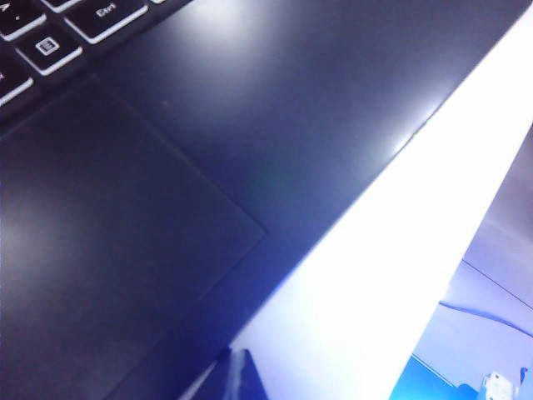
Does aligning the hand with the touchpad located at [109, 242] involve moving right?
No.
What's the approach-axis offset to the touchpad located at [109, 242] from the fingertips? Use inches. Just the number.
0.4
Find the gripper-frame vertical offset from the pointing axis to the touchpad located at [109, 242]. Use inches.
up: 1.0
